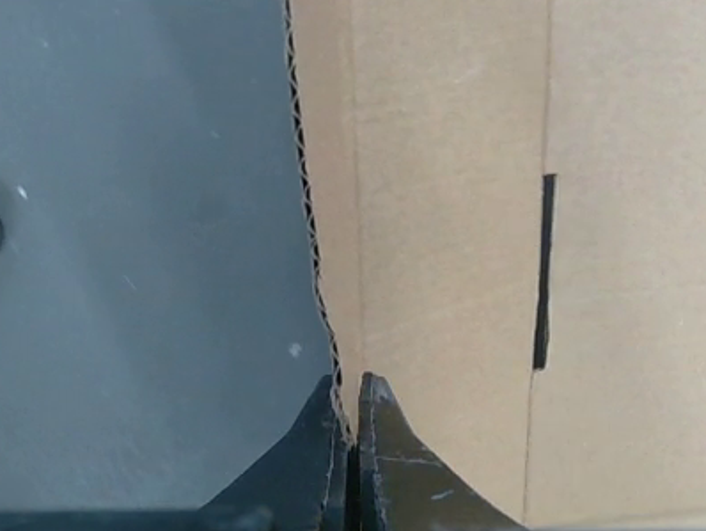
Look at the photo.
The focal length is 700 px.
Which is farther out, point (511,276) or point (73,359)? Point (73,359), it's more distant.
What's the range from the camera to point (598,254)? Answer in inches. That's 7.9 inches.
Say the depth of point (616,222). Answer in inches. Estimated at 7.9 inches.
Tell me how far into the scene point (600,430) sits, measured from the camera. Answer in inches. Roughly 8.5 inches.
What distance separates point (690,231) from the camera? Answer in inches. Its depth is about 8.0 inches.
